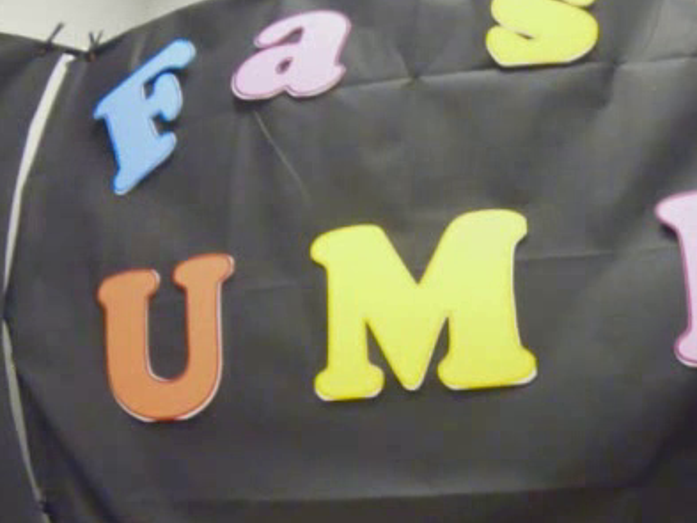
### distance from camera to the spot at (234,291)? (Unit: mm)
Around 1011 millimeters.

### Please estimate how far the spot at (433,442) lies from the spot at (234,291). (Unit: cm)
It's about 45.9 centimeters.

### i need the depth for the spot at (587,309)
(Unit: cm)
The camera is 80.4 centimeters from the spot at (587,309).

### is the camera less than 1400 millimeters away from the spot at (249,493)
Yes.

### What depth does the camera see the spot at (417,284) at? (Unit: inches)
Looks like 35.9 inches.

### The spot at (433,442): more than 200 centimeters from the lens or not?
No.

